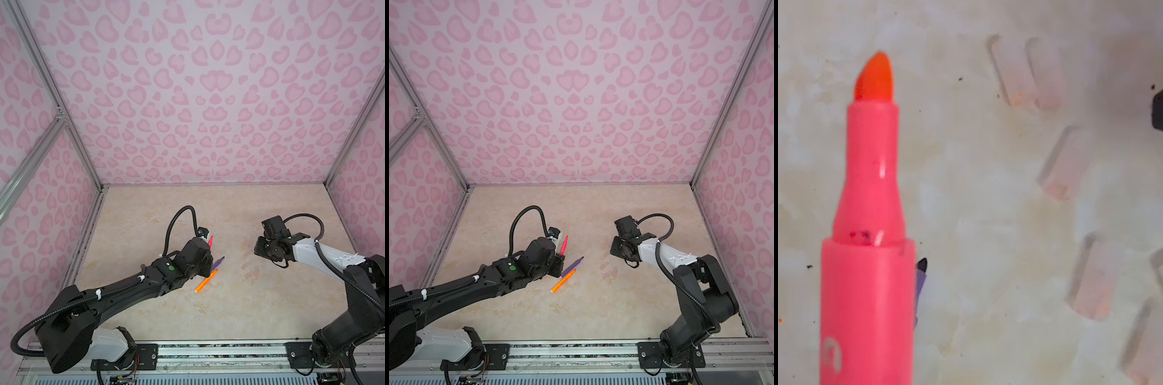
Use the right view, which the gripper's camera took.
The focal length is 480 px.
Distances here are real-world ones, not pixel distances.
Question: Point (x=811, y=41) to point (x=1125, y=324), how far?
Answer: 21.3 centimeters

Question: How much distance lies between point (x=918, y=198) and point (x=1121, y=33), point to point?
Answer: 17.3 centimeters

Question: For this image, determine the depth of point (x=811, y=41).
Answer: 25.8 centimeters

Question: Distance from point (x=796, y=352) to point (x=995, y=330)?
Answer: 9.3 centimeters

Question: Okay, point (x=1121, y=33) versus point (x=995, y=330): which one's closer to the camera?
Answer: Point (x=995, y=330)

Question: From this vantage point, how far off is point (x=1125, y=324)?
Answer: 25.9 centimeters

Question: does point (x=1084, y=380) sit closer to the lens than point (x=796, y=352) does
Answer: No

